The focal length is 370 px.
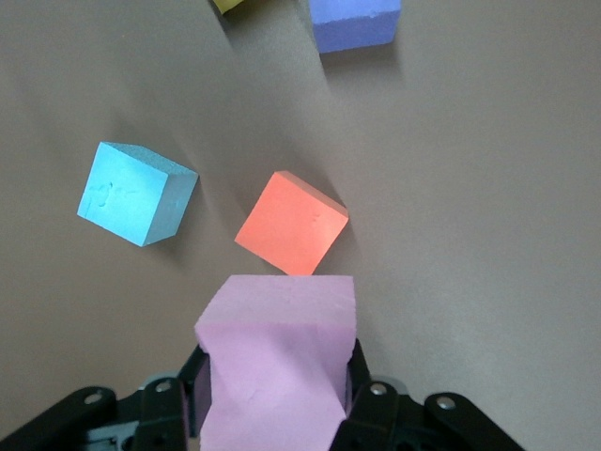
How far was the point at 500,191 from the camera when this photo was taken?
296 mm

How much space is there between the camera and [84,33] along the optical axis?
317mm

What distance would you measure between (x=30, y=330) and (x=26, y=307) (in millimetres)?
24

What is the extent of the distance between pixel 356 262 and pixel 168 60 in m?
0.239

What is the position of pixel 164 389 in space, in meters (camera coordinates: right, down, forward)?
(-0.043, 0.050, 0.113)

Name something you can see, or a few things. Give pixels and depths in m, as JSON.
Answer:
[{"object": "light blue block", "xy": [136, 192], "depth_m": 0.273}, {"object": "orange block", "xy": [291, 223], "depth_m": 0.261}]

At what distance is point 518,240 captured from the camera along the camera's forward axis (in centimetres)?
30.0

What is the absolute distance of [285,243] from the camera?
26.4 cm

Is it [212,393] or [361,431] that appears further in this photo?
[212,393]

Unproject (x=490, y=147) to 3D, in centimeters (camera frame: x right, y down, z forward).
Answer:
(15.1, -6.6, 29.1)

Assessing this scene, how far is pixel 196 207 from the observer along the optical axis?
33.0 centimetres

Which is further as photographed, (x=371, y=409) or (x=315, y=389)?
(x=315, y=389)

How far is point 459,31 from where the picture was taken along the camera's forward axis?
0.922 ft

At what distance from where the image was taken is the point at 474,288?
12.22 inches

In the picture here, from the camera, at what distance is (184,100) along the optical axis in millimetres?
316

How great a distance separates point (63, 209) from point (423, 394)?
380 millimetres

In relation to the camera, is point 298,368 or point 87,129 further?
point 87,129

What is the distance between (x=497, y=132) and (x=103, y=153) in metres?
0.306
